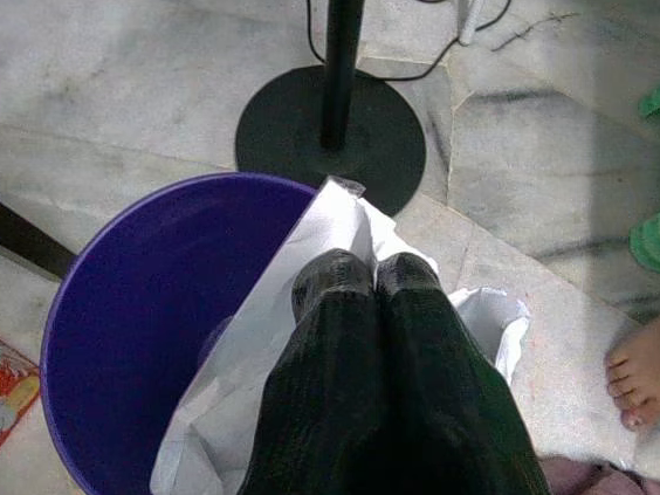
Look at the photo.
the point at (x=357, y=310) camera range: 7.0 cm
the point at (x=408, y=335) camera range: 6.7 cm
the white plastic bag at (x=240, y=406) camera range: 10.7 cm
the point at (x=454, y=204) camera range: 72.0 cm
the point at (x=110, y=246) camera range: 36.7 cm
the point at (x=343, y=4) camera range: 49.6 cm
